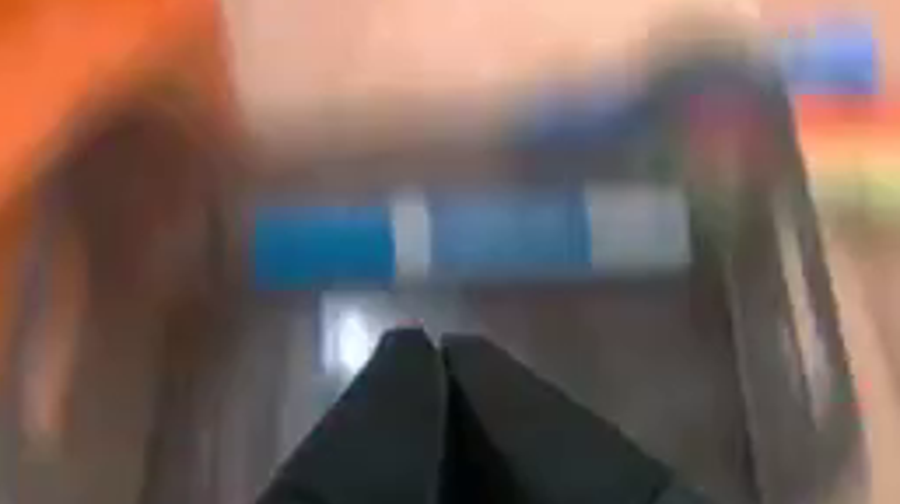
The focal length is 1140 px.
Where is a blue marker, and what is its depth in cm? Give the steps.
Pixel: (604, 232)
Edges: (249, 244), (687, 230)
Size in the image = sqrt((687 - 249)**2 + (244 - 230)**2) = 438 px
True size ~ 13.8 cm
Distance from the camera = focal length * true size / size in the image = 1140 * 13.8 / 438 = 35.9 cm
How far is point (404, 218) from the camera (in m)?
0.36
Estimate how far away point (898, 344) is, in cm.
31.6
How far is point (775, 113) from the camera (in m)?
0.28
